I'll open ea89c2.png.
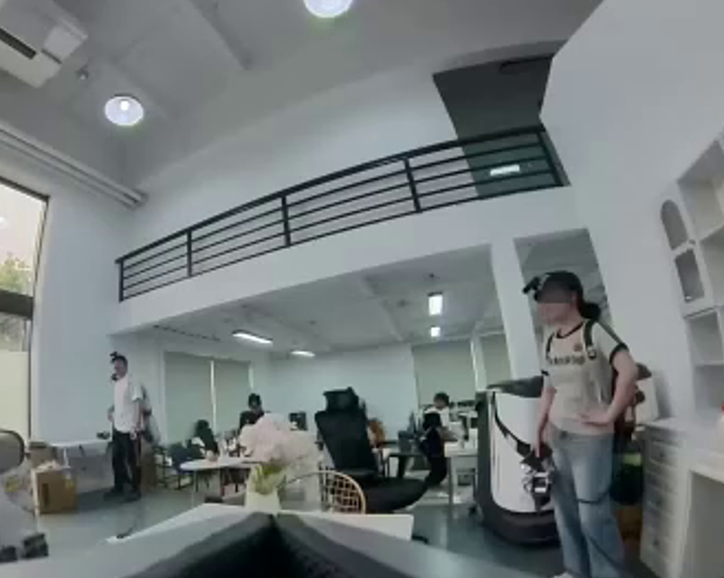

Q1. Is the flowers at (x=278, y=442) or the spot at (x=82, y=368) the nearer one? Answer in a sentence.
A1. The flowers at (x=278, y=442) and the spot at (x=82, y=368) differ in depth, and the closer of them is the flowers at (x=278, y=442).

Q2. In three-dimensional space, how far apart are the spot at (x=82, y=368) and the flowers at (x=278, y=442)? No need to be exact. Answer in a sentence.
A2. The distance from the spot at (x=82, y=368) to the flowers at (x=278, y=442) is 17 feet.

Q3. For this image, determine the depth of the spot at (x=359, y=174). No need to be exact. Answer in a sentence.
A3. From the lens, the spot at (x=359, y=174) is about 14 feet away.

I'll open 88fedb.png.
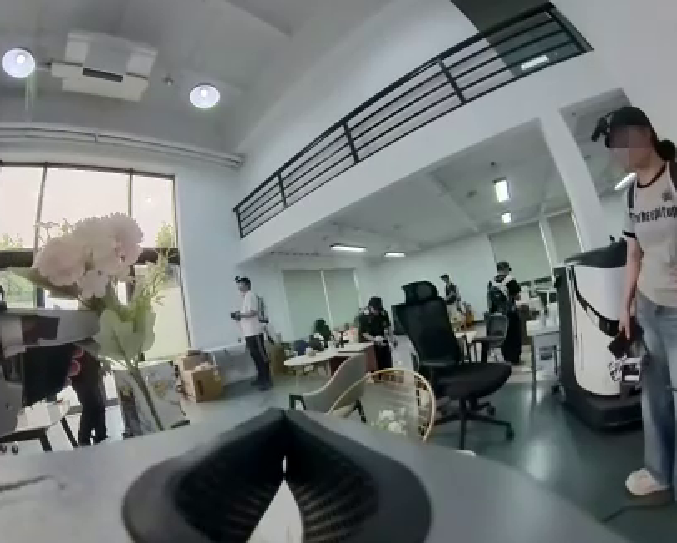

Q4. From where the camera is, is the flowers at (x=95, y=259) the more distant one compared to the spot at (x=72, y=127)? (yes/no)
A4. No

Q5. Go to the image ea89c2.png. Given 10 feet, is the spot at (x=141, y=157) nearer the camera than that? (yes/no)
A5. No

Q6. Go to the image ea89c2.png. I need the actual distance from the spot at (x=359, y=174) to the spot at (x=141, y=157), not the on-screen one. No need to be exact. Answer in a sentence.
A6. In the real scene, the spot at (x=359, y=174) and the spot at (x=141, y=157) are separated by 14 feet, point to point.

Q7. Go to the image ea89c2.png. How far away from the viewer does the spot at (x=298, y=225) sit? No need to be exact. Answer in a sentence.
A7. The estimated depth of the spot at (x=298, y=225) from the camera is 14 feet.

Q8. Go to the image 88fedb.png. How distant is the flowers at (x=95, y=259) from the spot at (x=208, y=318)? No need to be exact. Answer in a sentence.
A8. The distance from the spot at (x=208, y=318) to the flowers at (x=95, y=259) is 17 feet.

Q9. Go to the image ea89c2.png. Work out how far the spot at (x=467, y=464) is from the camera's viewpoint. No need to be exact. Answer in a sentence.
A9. Seen from the camera, the spot at (x=467, y=464) lies at a depth of 10 feet.

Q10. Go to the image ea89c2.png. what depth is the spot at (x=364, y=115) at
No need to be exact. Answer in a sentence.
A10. From the lens, the spot at (x=364, y=115) is about 15 feet away.

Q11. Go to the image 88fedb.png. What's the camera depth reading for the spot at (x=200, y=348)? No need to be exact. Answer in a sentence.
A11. The camera is separated from the spot at (x=200, y=348) by 14 feet.

